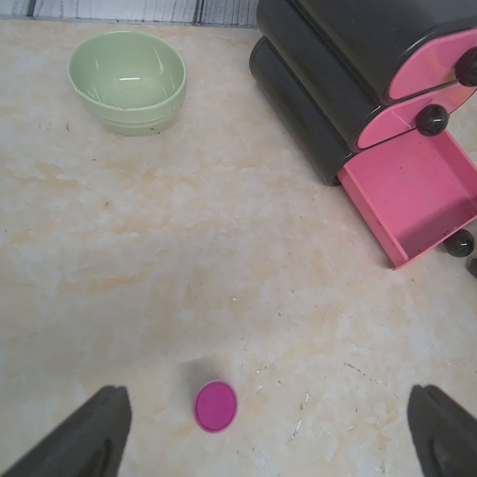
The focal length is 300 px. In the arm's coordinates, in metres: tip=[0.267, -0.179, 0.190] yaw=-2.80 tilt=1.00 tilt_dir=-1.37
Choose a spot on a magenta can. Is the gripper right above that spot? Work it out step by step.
Magenta can: pixel (215, 406)
Going straight down, the gripper lands at: (216, 399)
Offset right in the image ≈ -0.001 m
Offset up in the image ≈ -0.005 m
Image right, in the arm's axes = (cos(yaw), sin(yaw)) = (cos(-2.80), sin(-2.80)) = (-0.942, -0.335)
Image up, in the arm's axes = (-sin(yaw), cos(yaw)) = (0.335, -0.942)
Move = offset right × image right + offset up × image up = -0.001 × (-0.942, -0.335) + (-0.005) × (0.335, -0.942) = (-0.001, 0.005) m
Goal = tip + move = (0.267, -0.179) + (-0.001, 0.005) = (0.266, -0.174) m
Distance to move = √((-0.001)² + 0.005²) = 0.005 m
Lined up (within 0.02 m)? 0.005 < 0.02, so yes
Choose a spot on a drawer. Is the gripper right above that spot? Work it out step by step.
Drawer: pixel (356, 29)
Going straight down, the gripper lands at: (216, 399)
Offset right in the image ≈ 0.085 m
Offset up in the image ≈ 0.243 m
Image right, in the arm's axes = (cos(yaw), sin(yaw)) = (cos(-2.80), sin(-2.80)) = (-0.942, -0.335)
Image up, in the arm's axes = (-sin(yaw), cos(yaw)) = (0.335, -0.942)
Move = offset right × image right + offset up × image up = 0.085 × (-0.942, -0.335) + 0.243 × (0.335, -0.942) = (0.001, -0.257) m
Goal = tip + move = (0.267, -0.179) + (0.001, -0.257) = (0.268, -0.436) m
Distance to move = √(0.001² + (-0.257)²) = 0.257 m
Lined up (within 0.02 m)? 0.257 ≥ 0.02, so no
